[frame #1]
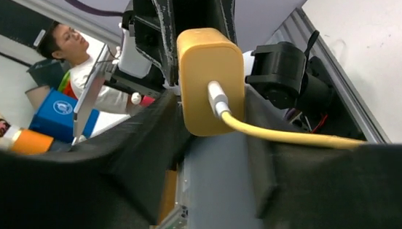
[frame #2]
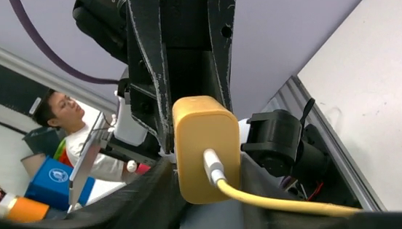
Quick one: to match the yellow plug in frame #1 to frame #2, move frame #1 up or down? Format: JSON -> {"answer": "down"}
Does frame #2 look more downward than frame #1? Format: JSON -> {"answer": "no"}
